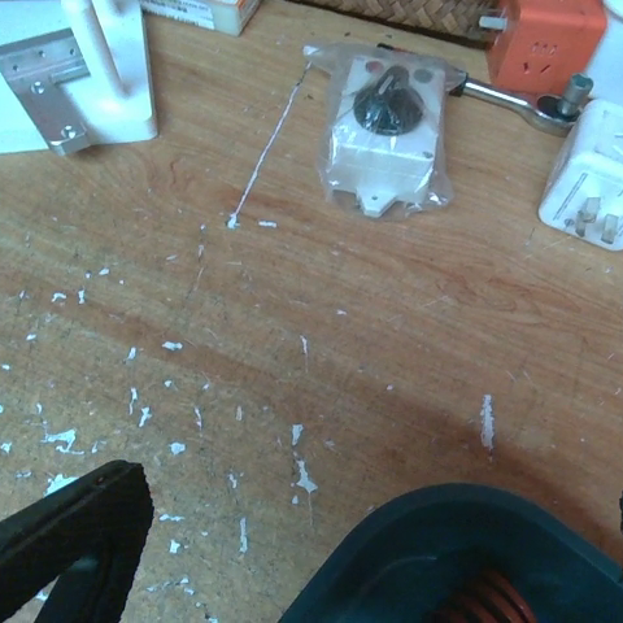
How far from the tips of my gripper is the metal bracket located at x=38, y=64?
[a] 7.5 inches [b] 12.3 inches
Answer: [b] 12.3 inches
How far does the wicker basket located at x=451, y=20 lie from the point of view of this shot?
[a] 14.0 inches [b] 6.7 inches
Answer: [a] 14.0 inches
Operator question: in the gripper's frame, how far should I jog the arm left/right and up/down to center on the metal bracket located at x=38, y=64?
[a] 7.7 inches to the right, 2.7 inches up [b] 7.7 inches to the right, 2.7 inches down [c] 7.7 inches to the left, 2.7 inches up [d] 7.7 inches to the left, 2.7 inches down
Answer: [c] 7.7 inches to the left, 2.7 inches up
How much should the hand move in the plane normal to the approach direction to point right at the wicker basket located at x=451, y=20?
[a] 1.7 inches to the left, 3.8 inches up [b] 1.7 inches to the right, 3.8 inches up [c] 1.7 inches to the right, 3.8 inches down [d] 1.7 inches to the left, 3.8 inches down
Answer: [b] 1.7 inches to the right, 3.8 inches up
